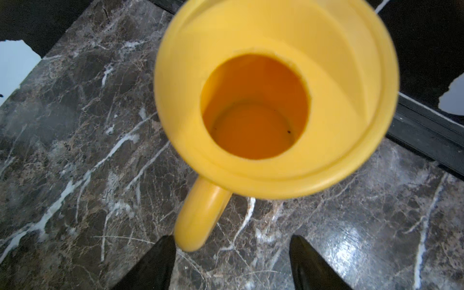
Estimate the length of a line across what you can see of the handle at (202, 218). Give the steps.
Physical size ≈ 1.6 cm
Opposite edges: (182, 207), (215, 225)
Size in pixels = √((215 - 182)² + (225 - 207)²) = 38 px
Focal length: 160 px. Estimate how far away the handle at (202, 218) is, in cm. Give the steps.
Depth = focal length × physical size / size in pixels = 160 × 1.6 / 38 = 6.7 cm
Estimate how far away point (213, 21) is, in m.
0.07
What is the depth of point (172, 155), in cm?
18.2
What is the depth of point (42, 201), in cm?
18.0
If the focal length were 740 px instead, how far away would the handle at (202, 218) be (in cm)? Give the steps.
Depth = focal length × physical size / size in pixels = 740 × 1.6 / 38 = 31.2 cm
